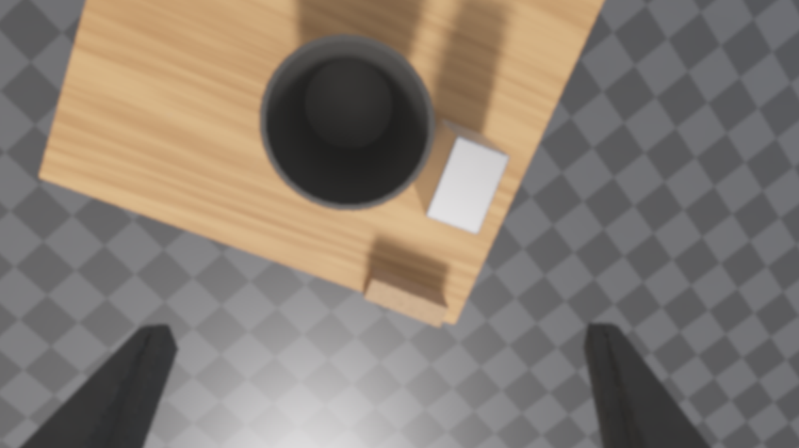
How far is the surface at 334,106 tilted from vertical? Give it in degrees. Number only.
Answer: 90
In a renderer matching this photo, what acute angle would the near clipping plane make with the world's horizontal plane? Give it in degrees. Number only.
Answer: 15
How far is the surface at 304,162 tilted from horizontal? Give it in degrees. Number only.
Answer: 83
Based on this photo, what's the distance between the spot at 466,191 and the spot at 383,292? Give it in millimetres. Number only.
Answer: 105
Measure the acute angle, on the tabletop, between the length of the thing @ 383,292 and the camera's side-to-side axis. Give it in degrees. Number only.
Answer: 24
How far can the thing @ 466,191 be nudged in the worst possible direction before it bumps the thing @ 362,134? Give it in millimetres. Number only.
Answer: 16
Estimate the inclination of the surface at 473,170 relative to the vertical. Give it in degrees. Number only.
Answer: 90
